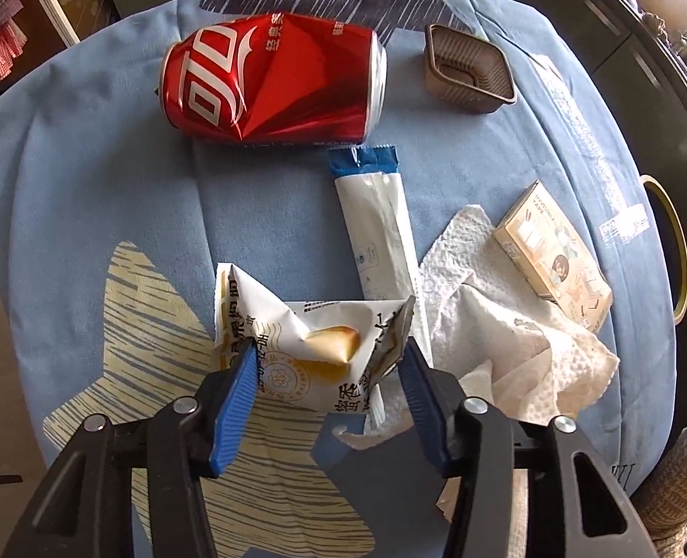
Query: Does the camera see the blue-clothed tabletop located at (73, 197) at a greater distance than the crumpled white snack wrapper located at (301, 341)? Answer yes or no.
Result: Yes
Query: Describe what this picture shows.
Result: A two-fingered gripper reaches towards a crumpled wrapper on a cloth-covered table littered with a dented drink can, a small plastic tray, a slim packet, a little box and a used tissue.
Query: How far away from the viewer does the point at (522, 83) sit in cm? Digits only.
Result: 20.8
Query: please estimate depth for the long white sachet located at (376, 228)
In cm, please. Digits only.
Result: 15.0
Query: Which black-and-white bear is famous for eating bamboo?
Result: The giant panda is famous for eating bamboo.
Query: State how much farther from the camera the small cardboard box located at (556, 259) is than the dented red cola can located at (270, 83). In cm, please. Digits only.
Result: 3.8
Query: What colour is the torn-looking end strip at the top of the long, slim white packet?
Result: It is blue.
